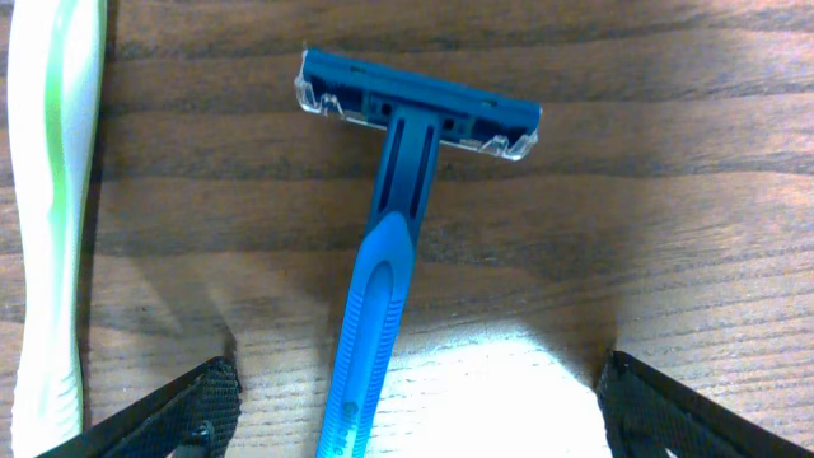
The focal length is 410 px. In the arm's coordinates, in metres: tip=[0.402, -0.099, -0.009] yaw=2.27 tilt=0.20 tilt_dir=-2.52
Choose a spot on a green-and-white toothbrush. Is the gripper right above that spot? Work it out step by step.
Green-and-white toothbrush: pixel (52, 218)
Spot straight below the gripper: (406, 374)
Error right in the picture: about -0.066 m
Error up in the picture: about 0.040 m
Picture right, in the arm's axes = (cos(yaw), sin(yaw)) = (cos(2.27), sin(2.27)) = (-0.644, 0.765)
Picture up, in the arm's axes = (-sin(yaw), cos(yaw)) = (-0.765, -0.644)
Move = error right * picture right + error up * picture up = -0.066 * (-0.644, 0.765) + 0.040 * (-0.765, -0.644) = (0.012, -0.076) m
Target = tip + move = (0.402, -0.099) + (0.012, -0.076) = (0.414, -0.175) m
Length of the move = sqrt(0.012^2 + (-0.076)^2) = 0.077 m
Lined up (within 0.02 m)? 0.077 >= 0.02, so no
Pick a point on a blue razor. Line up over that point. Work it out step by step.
Blue razor: pixel (387, 260)
Spot straight below the gripper: (406, 374)
Error right in the picture: about -0.004 m
Error up in the picture: about 0.034 m
Picture right, in the arm's axes = (cos(yaw), sin(yaw)) = (cos(2.27), sin(2.27)) = (-0.644, 0.765)
Picture up, in the arm's axes = (-sin(yaw), cos(yaw)) = (-0.765, -0.644)
Move = error right * picture right + error up * picture up = -0.004 * (-0.644, 0.765) + 0.034 * (-0.765, -0.644) = (-0.023, -0.025) m
Target = tip + move = (0.402, -0.099) + (-0.023, -0.025) = (0.379, -0.124) m
Length of the move = sqrt((-0.023)^2 + (-0.025)^2) = 0.034 m
Lined up before moving (within 0.02 m)? 0.034 >= 0.02, so no
